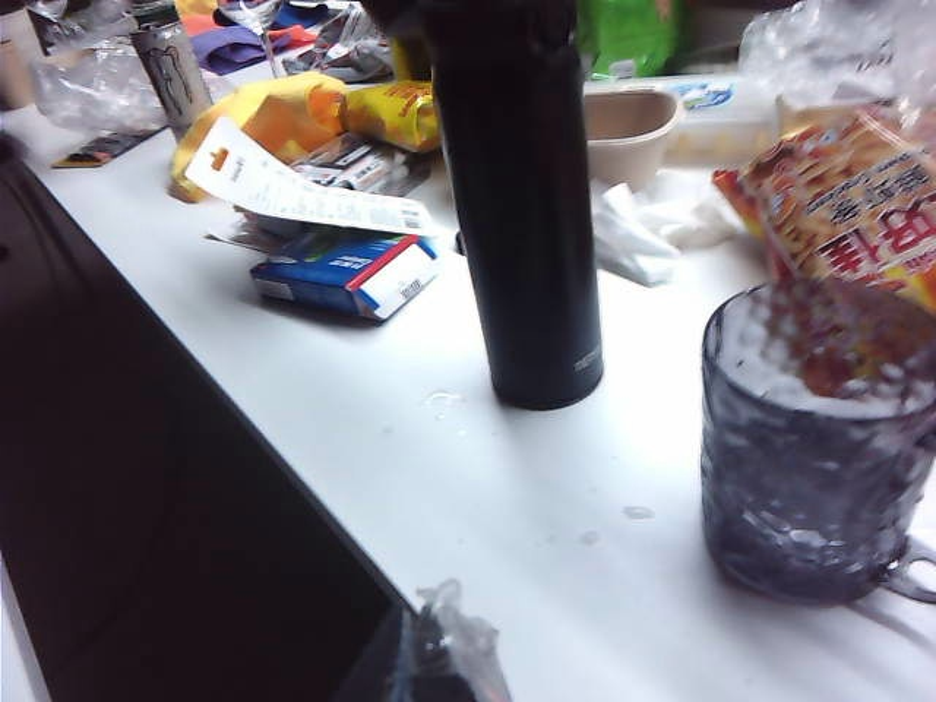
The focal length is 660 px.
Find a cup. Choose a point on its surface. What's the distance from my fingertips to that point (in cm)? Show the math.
Where the fingertips would meet: at (414, 607), depth ≈ 9.6 cm
Cup: at (821, 366), depth ≈ 26.3 cm
Forward = object depth - fingertip depth = 26.3 - 9.6 = 16.7 cm
Right of the fingertips ≈ 14.4 cm
Down from the fingertips ≈ -3.0 cm
Straight-line distance = sqrt(forward^2 + right^2 + down^2) = sqrt(16.7^2 + 14.4^2 + (-3.0)^2) = 22.3 cm
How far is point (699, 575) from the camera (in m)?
0.27
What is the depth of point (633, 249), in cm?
44.4
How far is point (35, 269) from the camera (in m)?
2.46
